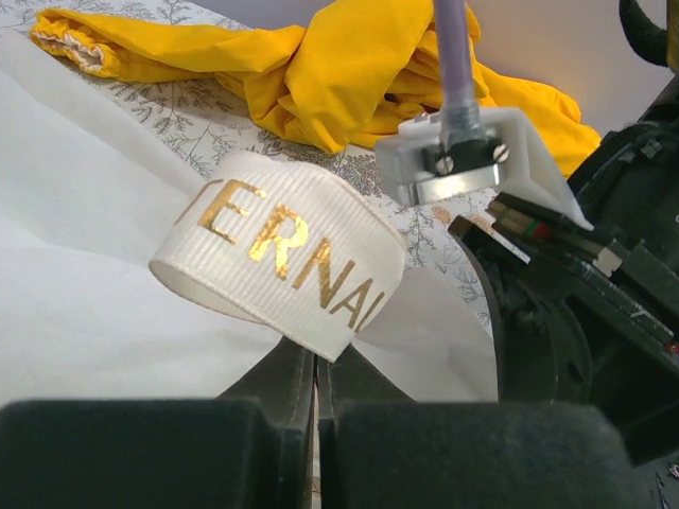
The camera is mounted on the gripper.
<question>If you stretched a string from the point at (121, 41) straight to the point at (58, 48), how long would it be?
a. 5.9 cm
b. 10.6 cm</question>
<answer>a</answer>
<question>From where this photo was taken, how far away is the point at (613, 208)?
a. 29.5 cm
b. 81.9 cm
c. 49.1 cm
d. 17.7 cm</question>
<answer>d</answer>
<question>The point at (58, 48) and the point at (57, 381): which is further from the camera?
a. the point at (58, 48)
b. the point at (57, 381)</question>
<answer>a</answer>
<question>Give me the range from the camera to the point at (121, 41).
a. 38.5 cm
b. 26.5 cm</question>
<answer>a</answer>
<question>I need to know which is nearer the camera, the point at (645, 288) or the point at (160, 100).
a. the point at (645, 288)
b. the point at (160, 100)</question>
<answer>a</answer>
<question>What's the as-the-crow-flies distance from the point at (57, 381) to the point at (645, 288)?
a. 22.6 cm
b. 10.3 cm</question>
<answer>a</answer>
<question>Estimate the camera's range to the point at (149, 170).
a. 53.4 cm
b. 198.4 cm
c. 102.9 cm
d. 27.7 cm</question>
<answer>d</answer>
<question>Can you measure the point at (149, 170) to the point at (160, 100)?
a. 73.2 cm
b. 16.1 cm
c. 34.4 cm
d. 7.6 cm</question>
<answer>b</answer>
